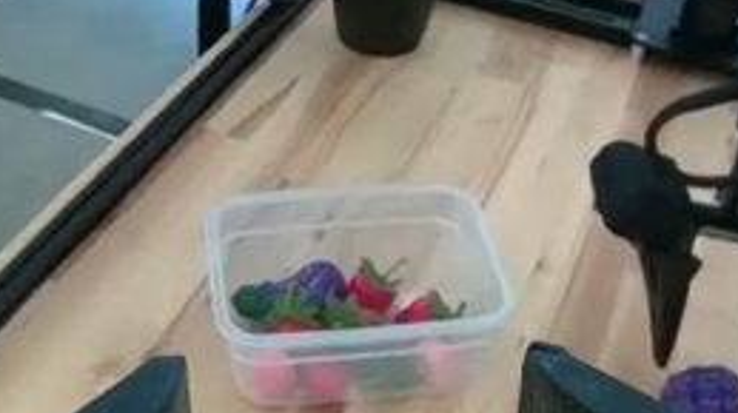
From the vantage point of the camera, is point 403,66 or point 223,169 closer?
point 223,169

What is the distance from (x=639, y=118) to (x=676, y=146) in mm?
45

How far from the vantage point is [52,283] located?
620mm

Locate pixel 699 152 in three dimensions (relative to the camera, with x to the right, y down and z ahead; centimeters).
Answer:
(27.5, -4.5, 81.5)

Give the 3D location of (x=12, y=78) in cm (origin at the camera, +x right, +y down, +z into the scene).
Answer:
(-88.0, -31.7, 220.0)

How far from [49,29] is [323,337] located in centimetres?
211.3

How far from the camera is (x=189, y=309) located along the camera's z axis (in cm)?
61.8

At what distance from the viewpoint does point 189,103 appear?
771mm

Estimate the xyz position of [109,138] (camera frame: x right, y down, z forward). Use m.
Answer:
(-0.594, -0.156, 2.060)

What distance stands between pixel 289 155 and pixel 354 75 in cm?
13.4

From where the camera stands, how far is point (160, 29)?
7.958 feet

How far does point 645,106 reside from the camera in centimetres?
85.9

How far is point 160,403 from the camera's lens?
0.289 feet

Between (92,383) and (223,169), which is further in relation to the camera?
(223,169)

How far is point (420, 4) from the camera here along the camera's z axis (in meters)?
0.841

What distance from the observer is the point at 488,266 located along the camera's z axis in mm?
566

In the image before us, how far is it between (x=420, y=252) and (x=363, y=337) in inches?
5.55

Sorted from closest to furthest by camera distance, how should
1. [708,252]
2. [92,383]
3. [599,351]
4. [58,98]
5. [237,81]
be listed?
[92,383]
[599,351]
[708,252]
[237,81]
[58,98]

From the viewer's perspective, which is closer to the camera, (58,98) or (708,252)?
(708,252)

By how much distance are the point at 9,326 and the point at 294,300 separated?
0.190 metres

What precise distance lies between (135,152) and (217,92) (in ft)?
0.393

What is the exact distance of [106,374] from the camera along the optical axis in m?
0.568

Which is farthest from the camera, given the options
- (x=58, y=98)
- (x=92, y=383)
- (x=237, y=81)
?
(x=58, y=98)
